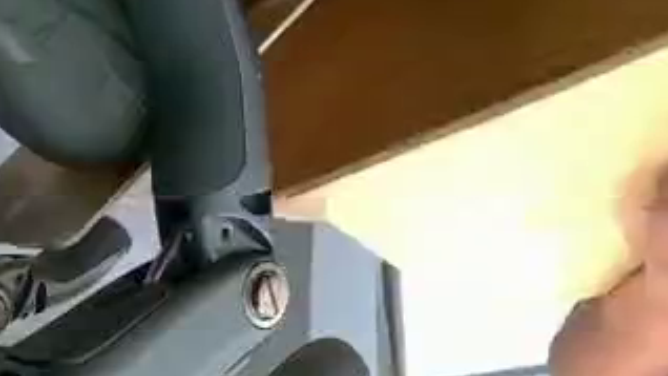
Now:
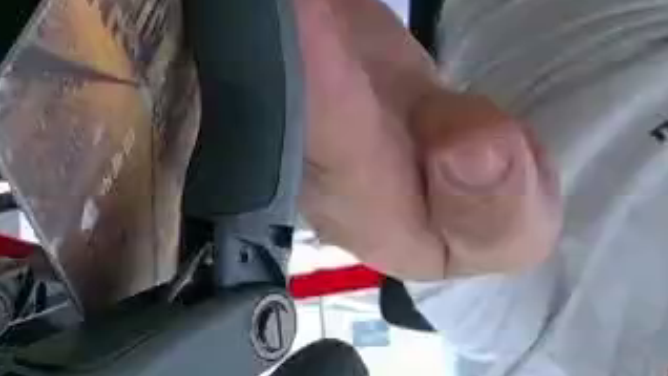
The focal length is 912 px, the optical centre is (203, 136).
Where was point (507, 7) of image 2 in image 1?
out of view
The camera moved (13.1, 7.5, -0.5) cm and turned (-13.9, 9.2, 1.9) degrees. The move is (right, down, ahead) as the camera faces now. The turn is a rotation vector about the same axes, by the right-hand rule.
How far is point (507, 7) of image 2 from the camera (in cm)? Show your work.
In image 1: out of view, so can't triangulate
Depth: about 78.4 cm
